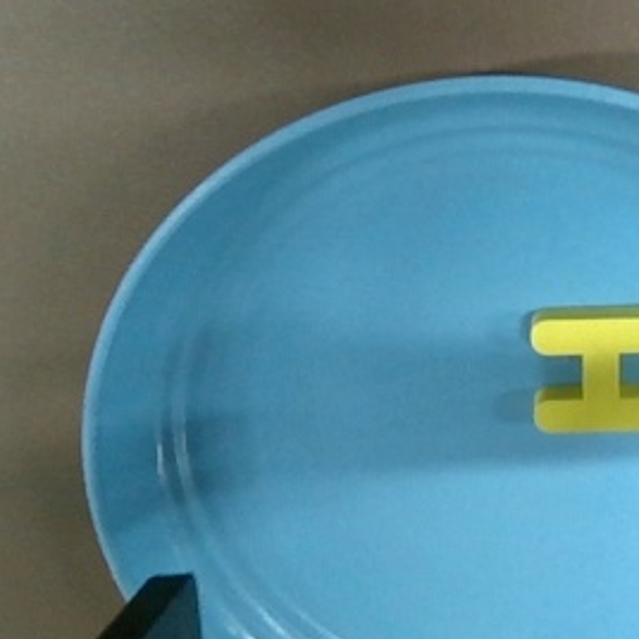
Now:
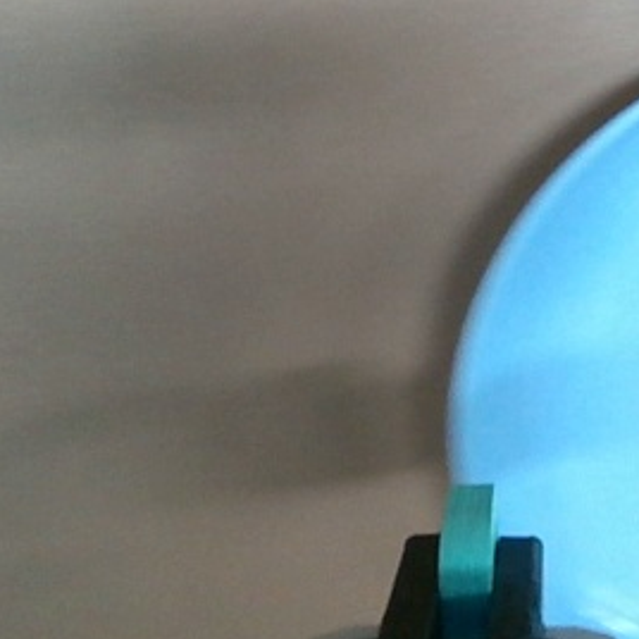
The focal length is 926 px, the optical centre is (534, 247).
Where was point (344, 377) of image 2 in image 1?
[15, 405]
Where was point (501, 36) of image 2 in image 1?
[139, 62]
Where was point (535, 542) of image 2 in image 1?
on the gripper
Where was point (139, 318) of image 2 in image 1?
out of view
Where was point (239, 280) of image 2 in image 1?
out of view
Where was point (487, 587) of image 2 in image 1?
on the gripper
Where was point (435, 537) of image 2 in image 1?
on the gripper
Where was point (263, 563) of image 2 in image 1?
out of view
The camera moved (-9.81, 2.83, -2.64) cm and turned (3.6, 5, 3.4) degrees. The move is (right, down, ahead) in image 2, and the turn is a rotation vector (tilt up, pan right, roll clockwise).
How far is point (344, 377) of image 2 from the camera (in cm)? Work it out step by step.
In image 1: (15, 405)
Lens distortion: small
Without the rotation = (15, 405) rotated by (-3.6, -5, -3.4) degrees = (-92, 512)
Shift in x = -92 - 344 = -436 px
Pixels from centre = -92 - 534 = -626 px
Depth = (focal length * move right - pixels from centre * move ahead) / shift = (926 * (-9.81) - (-626) * (-2.64)) / (-436) = (-9084.06 - 1652.64) / (-436) = -10736.7 / (-436) = 24.6 cm
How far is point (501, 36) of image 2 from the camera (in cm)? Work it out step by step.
In image 1: (139, 62)
Lens distortion: small
Without the rotation = (139, 62) rotated by (-3.6, -5, -3.4) degrees = (35, 142)
Shift in x = 35 - 501 = -466 px
Pixels from centre = 35 - 534 = -499 px
Depth = (focal length * move right - pixels from centre * move ahead) / shift = (926 * (-9.81) - (-499) * (-2.64)) / (-466) = (-9084.06 - 1317.36) / (-466) = -10401.42 / (-466) = 22.3 cm
